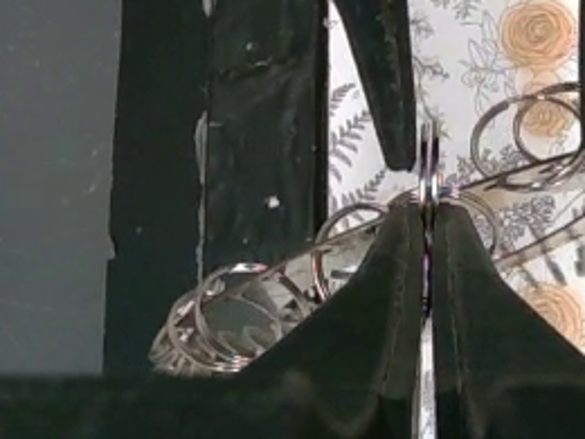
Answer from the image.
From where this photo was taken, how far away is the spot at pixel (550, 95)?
Approximately 43.2 centimeters.

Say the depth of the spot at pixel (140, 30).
Approximately 52.4 centimeters.

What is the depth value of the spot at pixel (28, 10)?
Approximately 55.5 centimeters.

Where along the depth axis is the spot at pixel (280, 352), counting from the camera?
Approximately 8.9 centimeters.

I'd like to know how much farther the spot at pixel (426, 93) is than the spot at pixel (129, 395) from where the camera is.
Approximately 42.0 centimeters.

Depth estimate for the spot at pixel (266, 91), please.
Approximately 49.0 centimeters.

